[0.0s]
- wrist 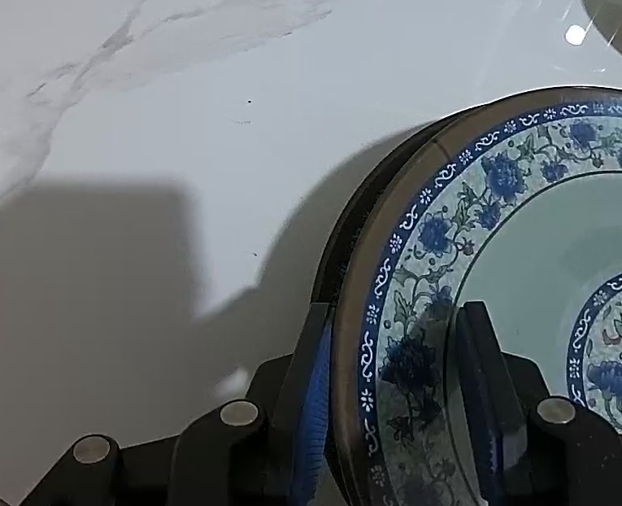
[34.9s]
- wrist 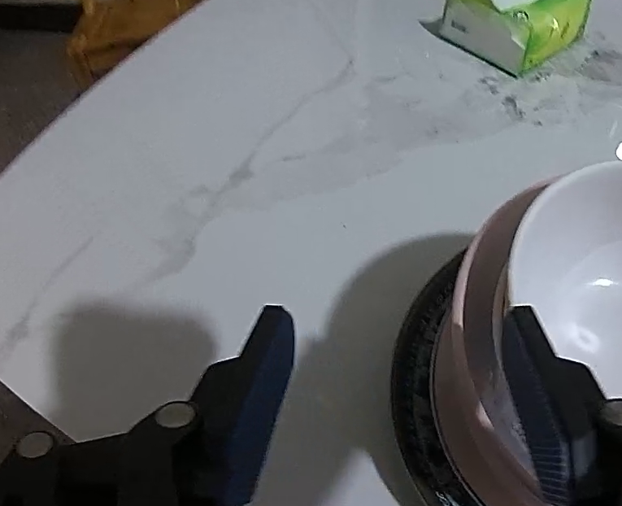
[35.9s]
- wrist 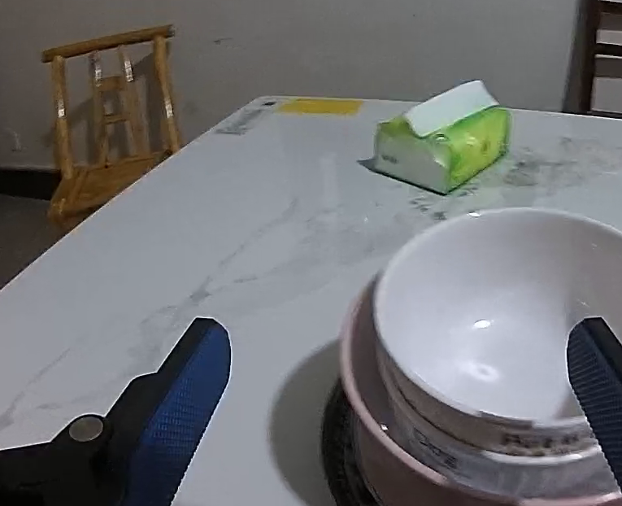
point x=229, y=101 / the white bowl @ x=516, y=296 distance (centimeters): 136.9
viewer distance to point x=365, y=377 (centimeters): 18.2
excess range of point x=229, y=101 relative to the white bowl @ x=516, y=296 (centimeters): 123.7
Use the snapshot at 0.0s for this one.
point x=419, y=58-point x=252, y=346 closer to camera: point x=252, y=346
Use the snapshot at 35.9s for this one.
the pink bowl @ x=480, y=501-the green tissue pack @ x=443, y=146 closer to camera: pink bowl
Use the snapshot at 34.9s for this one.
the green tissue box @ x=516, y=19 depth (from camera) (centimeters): 36.9
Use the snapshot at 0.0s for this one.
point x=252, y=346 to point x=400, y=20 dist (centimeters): 17.6
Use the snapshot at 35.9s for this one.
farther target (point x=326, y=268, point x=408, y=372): point x=326, y=268
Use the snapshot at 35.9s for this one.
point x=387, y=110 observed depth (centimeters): 72.6
